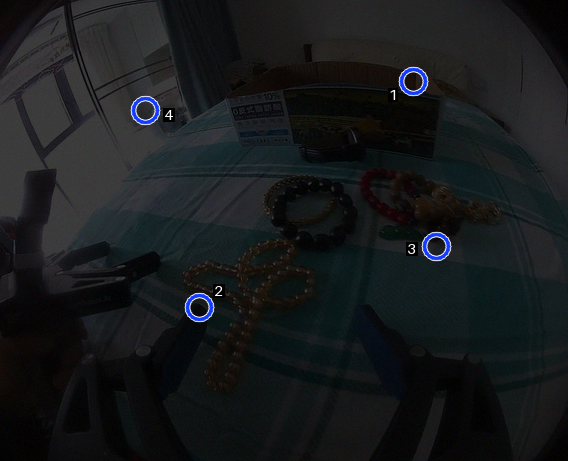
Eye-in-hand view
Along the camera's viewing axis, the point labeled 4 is 208.6 cm out.
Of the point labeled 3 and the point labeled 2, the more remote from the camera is the point labeled 3.
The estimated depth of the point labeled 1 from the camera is 25.4 cm.
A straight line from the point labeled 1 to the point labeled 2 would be 46.3 cm long.
